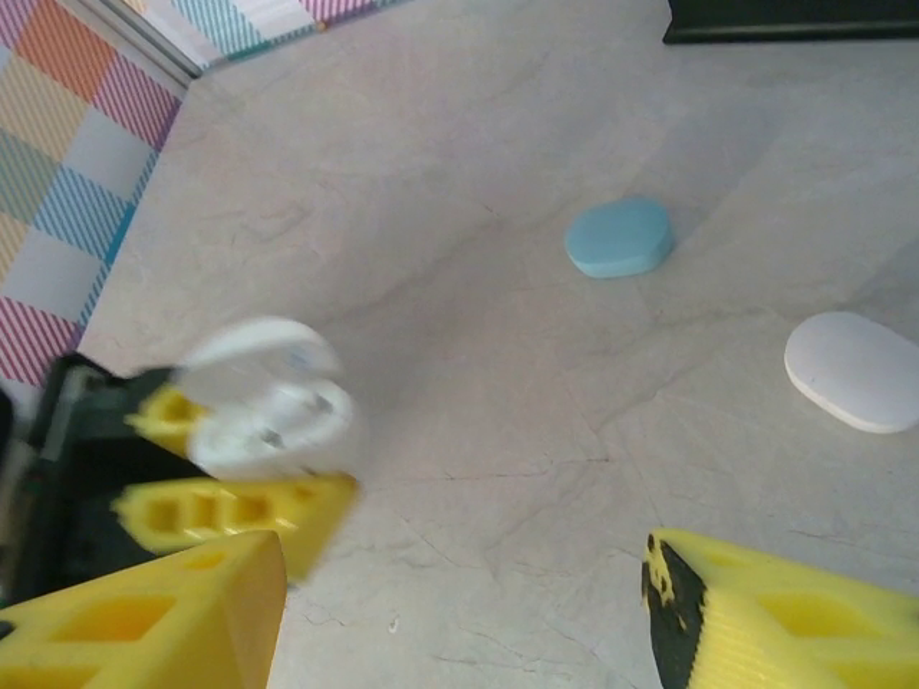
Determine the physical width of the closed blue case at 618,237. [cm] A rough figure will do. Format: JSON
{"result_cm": 6}
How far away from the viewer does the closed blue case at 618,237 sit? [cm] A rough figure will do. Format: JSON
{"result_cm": 32}
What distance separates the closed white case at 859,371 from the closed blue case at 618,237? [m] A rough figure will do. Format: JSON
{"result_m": 0.14}
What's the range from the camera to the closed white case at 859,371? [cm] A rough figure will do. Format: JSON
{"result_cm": 24}
